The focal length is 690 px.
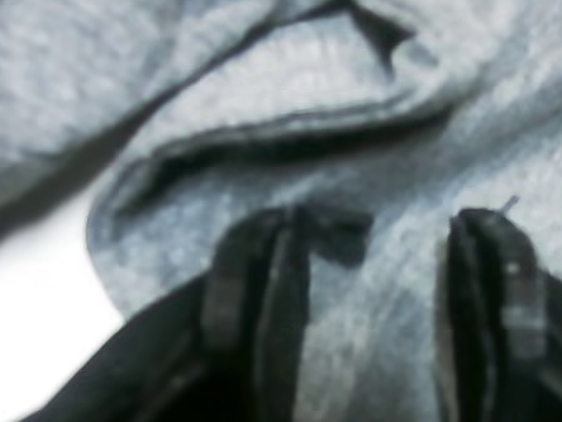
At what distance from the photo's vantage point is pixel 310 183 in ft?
0.374

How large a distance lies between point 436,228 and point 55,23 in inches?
2.61

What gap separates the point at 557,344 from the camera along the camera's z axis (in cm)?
7.4

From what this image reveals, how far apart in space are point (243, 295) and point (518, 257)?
0.033 m

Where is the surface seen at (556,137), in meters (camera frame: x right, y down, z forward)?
(0.050, -0.013, 0.122)

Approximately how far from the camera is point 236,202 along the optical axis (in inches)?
4.47

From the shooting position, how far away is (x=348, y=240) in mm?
115

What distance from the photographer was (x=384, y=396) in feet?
0.359

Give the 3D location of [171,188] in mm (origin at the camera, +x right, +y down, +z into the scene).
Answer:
(-17, -3, 113)

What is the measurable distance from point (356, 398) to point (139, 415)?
47 mm

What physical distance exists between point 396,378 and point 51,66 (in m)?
0.071

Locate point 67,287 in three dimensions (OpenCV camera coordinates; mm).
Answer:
(-34, 13, 115)

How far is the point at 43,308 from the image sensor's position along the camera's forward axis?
0.115 m

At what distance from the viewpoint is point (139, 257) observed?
0.111 meters

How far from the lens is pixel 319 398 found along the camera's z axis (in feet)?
0.360

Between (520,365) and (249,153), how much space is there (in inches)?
2.27

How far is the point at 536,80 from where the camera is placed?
117 mm
